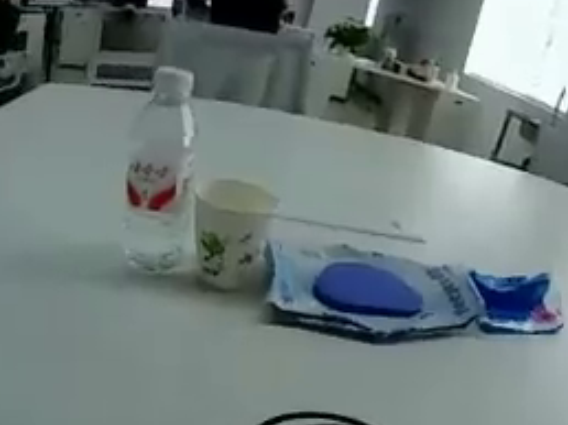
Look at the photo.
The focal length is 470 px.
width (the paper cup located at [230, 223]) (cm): 5.8
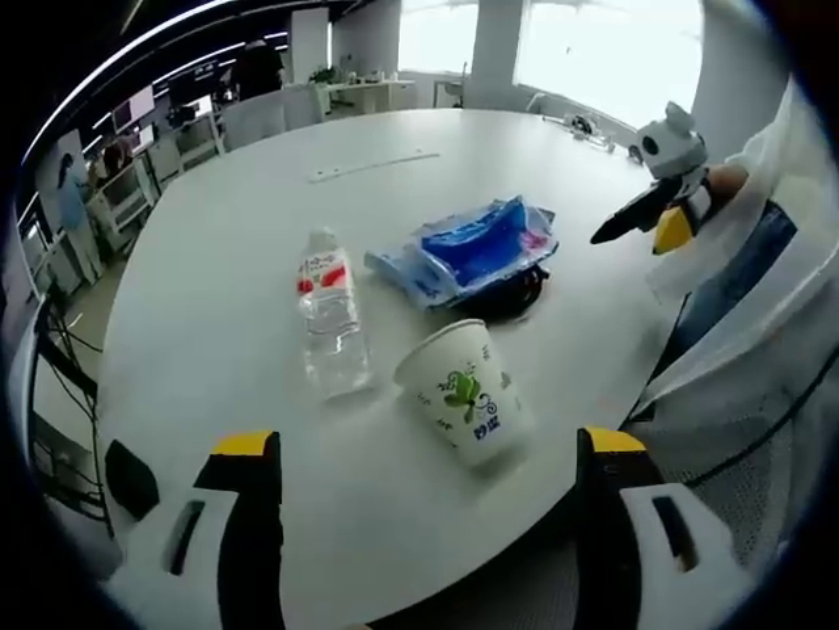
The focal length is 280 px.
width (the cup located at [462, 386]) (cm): 5.9
